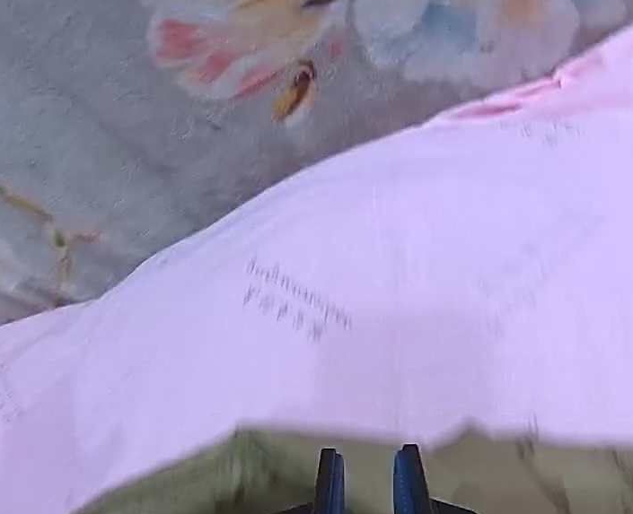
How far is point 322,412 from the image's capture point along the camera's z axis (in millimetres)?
296

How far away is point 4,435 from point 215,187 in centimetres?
30.9

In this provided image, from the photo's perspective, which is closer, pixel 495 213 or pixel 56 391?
pixel 495 213

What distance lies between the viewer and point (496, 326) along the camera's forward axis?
0.269 meters

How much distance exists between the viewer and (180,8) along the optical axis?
0.362 metres

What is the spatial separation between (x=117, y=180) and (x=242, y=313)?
0.632ft

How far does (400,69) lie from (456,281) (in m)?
0.194

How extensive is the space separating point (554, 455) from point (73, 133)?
0.427 meters

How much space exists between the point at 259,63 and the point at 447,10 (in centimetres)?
14.3

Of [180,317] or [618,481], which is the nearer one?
[618,481]

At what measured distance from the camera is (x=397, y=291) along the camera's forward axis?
320 millimetres

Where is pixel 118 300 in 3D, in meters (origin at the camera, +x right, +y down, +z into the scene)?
(-0.193, 0.039, 0.520)

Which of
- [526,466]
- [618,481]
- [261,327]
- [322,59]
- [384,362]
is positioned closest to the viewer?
[618,481]

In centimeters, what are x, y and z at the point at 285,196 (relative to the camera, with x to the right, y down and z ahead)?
(-2.5, -4.9, 44.8)

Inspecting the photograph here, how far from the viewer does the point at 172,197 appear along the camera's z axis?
1.621 feet

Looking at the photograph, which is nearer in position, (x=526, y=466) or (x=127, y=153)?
(x=526, y=466)

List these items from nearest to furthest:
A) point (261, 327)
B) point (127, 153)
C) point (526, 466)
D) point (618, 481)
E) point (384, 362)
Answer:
point (618, 481) < point (526, 466) < point (384, 362) < point (261, 327) < point (127, 153)

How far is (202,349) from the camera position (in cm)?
38.5

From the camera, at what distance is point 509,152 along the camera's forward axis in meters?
0.356

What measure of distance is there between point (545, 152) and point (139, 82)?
0.301 metres

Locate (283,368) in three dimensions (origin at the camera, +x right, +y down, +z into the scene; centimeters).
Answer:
(-2.0, 6.7, 33.2)

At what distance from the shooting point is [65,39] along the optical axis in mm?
370

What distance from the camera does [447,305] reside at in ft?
0.967
